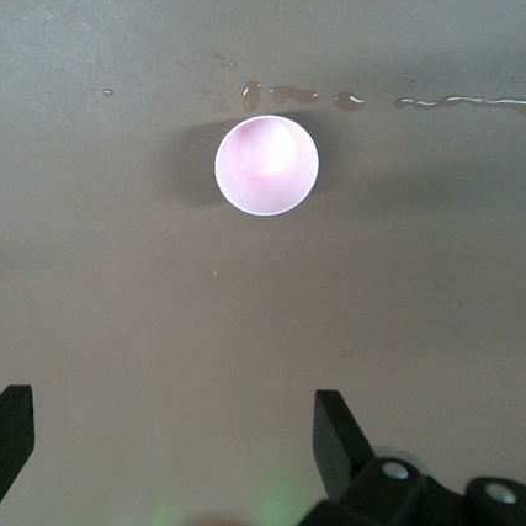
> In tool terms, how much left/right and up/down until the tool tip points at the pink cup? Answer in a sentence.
In the plane perpendicular to the gripper's axis, the tool must move to align with the pink cup by 67 millimetres to the right and 109 millimetres up.
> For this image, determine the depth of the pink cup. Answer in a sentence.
Measured from the camera, the pink cup is 429 millimetres away.
